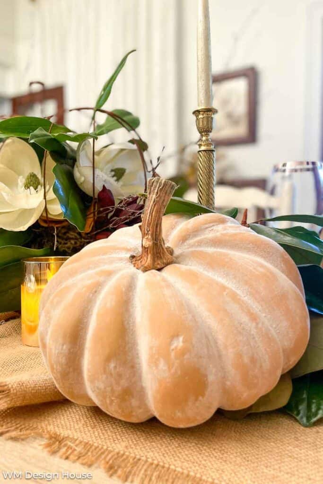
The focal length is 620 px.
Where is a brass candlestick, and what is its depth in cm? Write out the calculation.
Location: (205, 157)
Edges: (204, 107), (206, 206)
Size in pixels = sqrt((206 - 204)**2 + (206 - 107)**2) = 99 px
Actual size ~ 12.2 cm
Depth = focal length * actual size / size in pixels = 620 * 12.2 / 99 = 76.4 cm
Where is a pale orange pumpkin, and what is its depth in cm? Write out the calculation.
Location: (173, 317)
Edges: (39, 339), (303, 298)
Size in pixels = sqrt((303 - 39)**2 + (339 - 298)**2) = 267 px
Actual size ~ 24.2 cm
Depth = focal length * actual size / size in pixels = 620 * 24.2 / 267 = 56.2 cm
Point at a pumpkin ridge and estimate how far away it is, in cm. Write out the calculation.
Location: (176, 367)
Edges: (157, 271), (189, 425)
Size in pixels = sqrt((189 - 157)**2 + (425 - 271)**2) = 157 px
Actual size ~ 13.7 cm
Depth = focal length * actual size / size in pixels = 620 * 13.7 / 157 = 54.1 cm
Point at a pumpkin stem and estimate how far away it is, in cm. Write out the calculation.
Location: (154, 227)
Edges: (150, 269), (160, 177)
Size in pixels = sqrt((160 - 150)**2 + (269 - 177)**2) = 93 px
Actual size ~ 8.9 cm
Depth = focal length * actual size / size in pixels = 620 * 8.9 / 93 = 59.3 cm
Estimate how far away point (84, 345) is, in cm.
56.9
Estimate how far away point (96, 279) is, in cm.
58.3
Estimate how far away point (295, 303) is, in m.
0.58
